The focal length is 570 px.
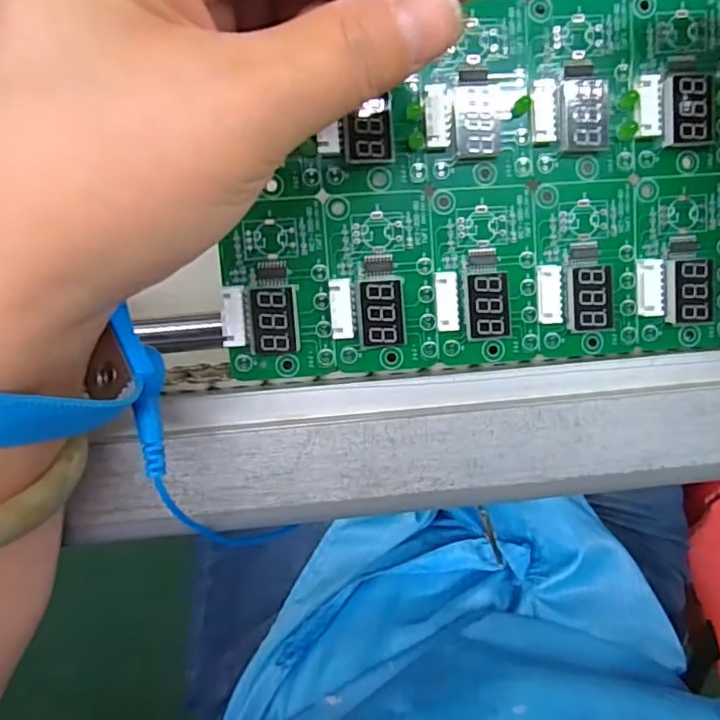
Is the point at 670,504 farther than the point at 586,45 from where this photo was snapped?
Yes

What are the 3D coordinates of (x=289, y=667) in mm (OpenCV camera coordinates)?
(-38, 175, 355)

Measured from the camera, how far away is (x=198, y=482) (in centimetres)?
20.5

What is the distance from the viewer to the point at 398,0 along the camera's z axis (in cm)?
11.7

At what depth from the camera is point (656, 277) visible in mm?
191

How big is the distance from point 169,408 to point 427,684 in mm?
141

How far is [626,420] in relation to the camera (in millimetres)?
195

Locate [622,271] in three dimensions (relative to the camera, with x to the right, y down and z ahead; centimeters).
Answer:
(9.6, -3.2, 19.6)

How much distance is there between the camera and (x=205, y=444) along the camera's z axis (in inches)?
7.99

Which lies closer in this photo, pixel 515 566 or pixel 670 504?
pixel 515 566

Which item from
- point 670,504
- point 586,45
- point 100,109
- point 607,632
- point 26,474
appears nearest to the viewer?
point 100,109

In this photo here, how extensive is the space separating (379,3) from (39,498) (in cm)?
14.7

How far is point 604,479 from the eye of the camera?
0.201 metres

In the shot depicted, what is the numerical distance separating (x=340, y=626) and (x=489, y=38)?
313 mm

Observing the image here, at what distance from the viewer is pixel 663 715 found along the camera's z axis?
8.51 inches

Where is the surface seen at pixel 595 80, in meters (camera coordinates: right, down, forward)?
(0.082, -0.097, 0.183)

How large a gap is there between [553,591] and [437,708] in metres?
0.143

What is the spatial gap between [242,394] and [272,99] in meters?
0.123

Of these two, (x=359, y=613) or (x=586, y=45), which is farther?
(x=359, y=613)

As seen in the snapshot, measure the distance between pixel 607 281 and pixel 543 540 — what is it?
214 millimetres

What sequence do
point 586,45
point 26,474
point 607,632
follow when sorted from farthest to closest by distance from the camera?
point 607,632 > point 586,45 > point 26,474

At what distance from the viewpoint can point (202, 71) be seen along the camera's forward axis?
0.339 ft

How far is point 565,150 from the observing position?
0.189m
